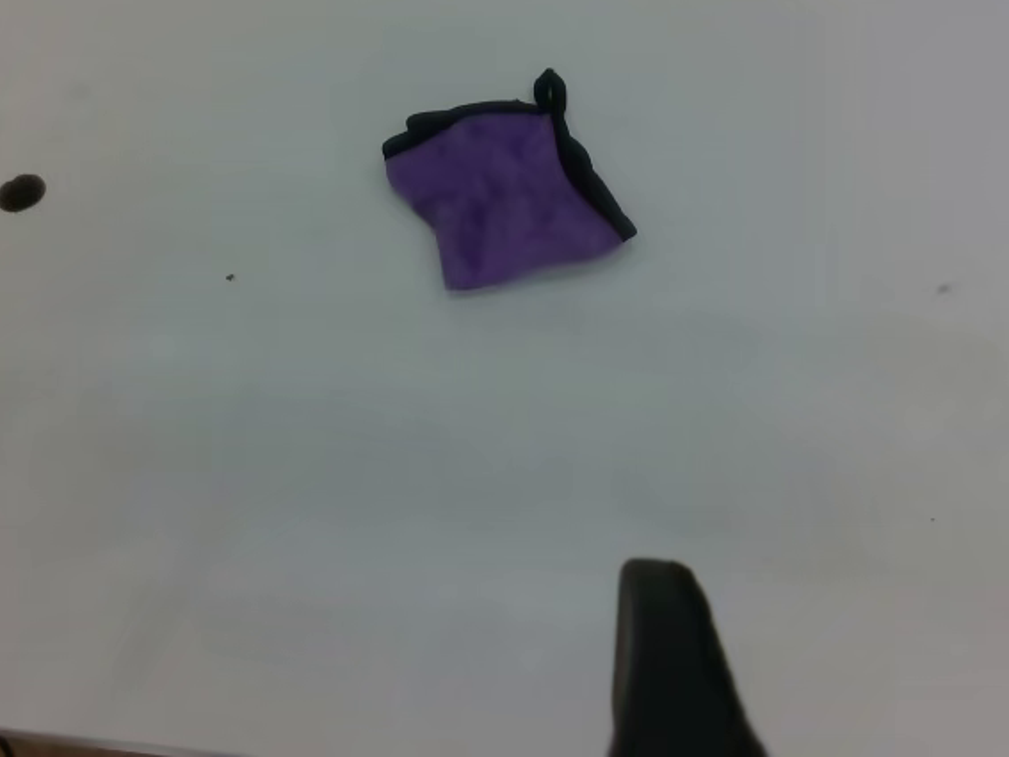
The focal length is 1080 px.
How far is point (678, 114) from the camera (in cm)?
62.8
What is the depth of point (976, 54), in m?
0.63
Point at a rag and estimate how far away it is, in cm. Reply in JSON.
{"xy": [506, 198], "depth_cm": 59.5}
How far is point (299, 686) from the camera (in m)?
0.47
